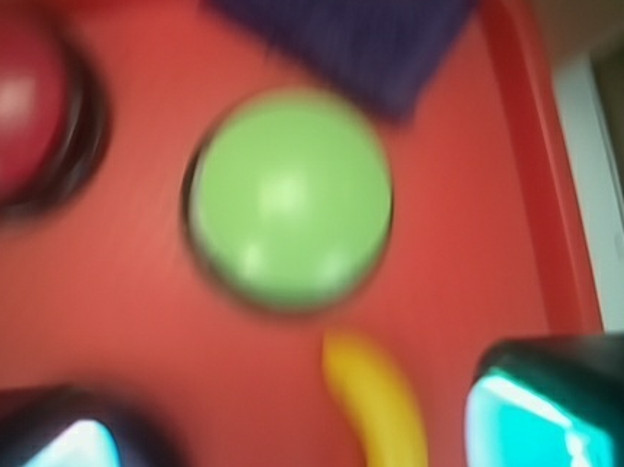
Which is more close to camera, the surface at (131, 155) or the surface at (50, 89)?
The surface at (50, 89).
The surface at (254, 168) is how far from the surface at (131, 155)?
0.06 m.
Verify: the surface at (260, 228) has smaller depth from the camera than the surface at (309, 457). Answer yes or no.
Yes.
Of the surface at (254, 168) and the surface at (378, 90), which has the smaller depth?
The surface at (254, 168).
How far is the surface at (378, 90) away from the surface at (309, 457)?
0.16 m.
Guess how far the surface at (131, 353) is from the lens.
0.19 m.
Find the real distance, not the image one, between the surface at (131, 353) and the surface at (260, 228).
0.08 m.
